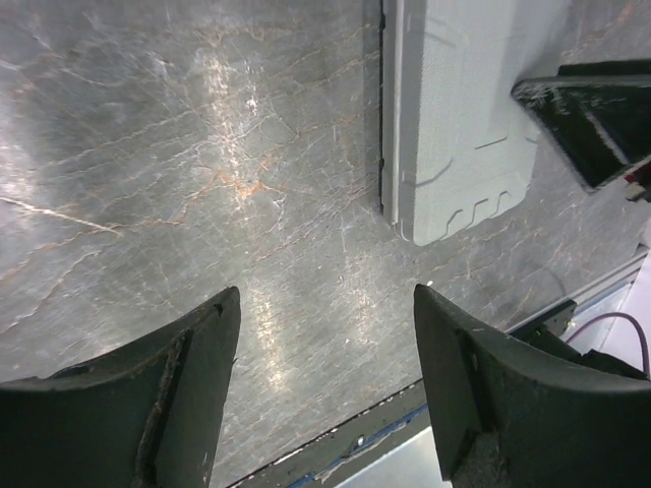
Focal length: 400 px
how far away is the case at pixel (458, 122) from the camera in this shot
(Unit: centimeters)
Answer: That's 23.7 centimeters.
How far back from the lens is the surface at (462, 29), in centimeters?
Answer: About 20.6 centimeters.
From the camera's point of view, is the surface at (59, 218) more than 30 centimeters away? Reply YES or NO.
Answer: NO
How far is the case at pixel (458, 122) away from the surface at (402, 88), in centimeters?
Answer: Close to 4.0 centimeters.
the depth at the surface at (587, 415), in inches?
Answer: Close to 1.9 inches.
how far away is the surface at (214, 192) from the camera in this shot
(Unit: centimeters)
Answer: I'd estimate 23.1 centimeters.
